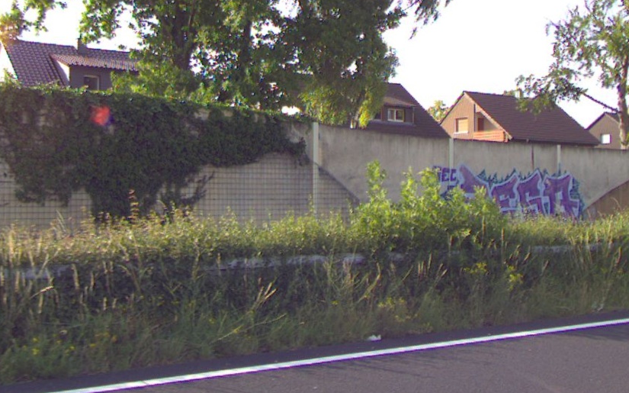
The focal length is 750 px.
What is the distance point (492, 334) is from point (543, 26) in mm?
41328

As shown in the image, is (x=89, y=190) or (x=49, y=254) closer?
(x=49, y=254)

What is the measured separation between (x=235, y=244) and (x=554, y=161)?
25.6m

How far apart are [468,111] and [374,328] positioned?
2340 inches

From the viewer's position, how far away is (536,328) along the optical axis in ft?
26.3

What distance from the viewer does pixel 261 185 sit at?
22.6 meters

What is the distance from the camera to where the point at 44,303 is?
6292mm

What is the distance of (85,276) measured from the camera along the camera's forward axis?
6.58 m

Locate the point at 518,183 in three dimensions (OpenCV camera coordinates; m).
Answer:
(7.64, -0.49, 29.84)

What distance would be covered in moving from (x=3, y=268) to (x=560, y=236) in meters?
7.55

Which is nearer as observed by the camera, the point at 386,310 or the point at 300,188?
the point at 386,310

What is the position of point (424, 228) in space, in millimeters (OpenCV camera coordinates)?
(1292, 366, 9331)

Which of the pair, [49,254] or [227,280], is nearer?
[49,254]

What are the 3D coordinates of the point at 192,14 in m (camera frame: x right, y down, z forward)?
(-4.14, -5.88, 24.87)

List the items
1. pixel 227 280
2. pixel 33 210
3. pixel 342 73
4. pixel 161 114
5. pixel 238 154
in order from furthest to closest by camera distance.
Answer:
pixel 342 73 → pixel 238 154 → pixel 161 114 → pixel 33 210 → pixel 227 280

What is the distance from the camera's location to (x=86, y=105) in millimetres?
19076

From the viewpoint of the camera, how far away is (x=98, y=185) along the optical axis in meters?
19.3

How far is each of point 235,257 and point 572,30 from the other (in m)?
42.3

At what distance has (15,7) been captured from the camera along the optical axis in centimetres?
2696

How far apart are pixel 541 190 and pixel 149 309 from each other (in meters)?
26.0

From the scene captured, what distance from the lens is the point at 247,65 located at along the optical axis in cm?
2428

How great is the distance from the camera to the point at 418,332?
762 cm

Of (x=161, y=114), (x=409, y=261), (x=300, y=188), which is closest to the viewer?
(x=409, y=261)
